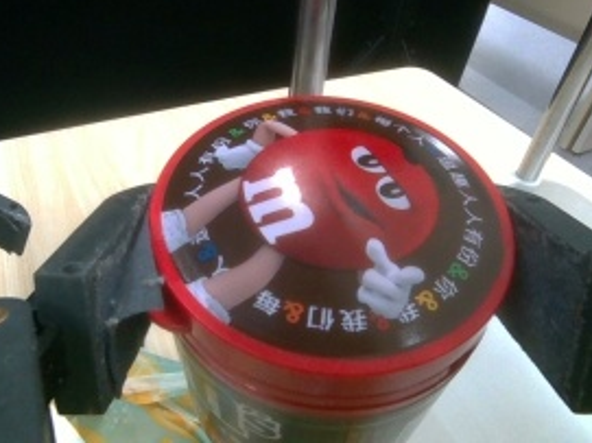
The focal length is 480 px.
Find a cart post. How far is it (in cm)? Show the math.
Pixel: (320, 3)
Edge pixels: (300, 5), (335, 9)
Apparent size = √((335 − 300)² + (9 − 5)²) = 35 px
Actual size ≈ 1.1 cm
Depth = focal length × actual size / apparent size = 480 × 1.1 / 35 = 15.1 cm
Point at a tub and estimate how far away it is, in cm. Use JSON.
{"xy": [328, 236], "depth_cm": 7.6}
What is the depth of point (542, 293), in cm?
7.8
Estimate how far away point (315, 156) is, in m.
0.088
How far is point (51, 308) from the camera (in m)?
0.065
